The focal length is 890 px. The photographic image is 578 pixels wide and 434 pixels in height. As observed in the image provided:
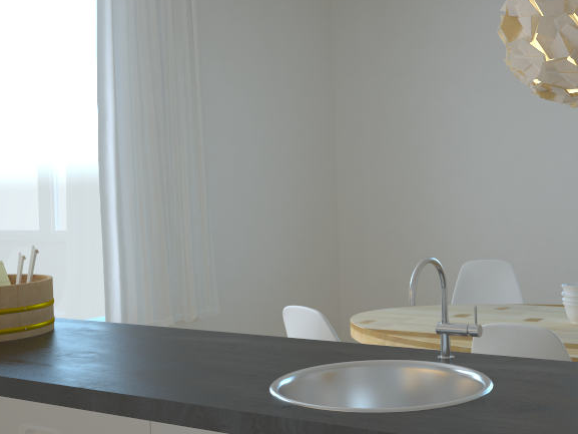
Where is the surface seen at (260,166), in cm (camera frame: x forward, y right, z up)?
(543, -17, 31)

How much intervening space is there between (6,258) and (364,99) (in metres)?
2.73

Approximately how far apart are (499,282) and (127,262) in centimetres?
190

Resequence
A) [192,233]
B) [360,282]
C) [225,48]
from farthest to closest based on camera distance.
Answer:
[360,282] → [225,48] → [192,233]

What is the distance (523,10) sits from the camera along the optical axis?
126 inches

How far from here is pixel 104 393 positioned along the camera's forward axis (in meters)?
1.65

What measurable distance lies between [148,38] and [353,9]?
187cm

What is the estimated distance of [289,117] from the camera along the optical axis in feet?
18.6

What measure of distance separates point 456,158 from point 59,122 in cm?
248

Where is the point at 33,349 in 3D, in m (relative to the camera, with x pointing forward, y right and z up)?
(2.13, -0.60, -0.31)

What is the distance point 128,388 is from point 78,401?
0.11 meters

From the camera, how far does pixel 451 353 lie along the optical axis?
6.14 feet

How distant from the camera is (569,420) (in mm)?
1313

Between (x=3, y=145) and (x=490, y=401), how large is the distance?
3.16 m

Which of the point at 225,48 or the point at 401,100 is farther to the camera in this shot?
the point at 401,100

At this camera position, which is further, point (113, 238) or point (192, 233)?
point (192, 233)

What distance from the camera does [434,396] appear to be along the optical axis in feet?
5.72

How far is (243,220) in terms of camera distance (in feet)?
17.4

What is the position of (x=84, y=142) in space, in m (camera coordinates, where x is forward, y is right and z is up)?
(4.46, -1.01, 0.37)

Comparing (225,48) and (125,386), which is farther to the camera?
(225,48)

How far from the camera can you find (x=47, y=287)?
94.1 inches

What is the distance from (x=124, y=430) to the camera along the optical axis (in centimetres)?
163

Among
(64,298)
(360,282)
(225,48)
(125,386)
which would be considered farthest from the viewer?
(360,282)
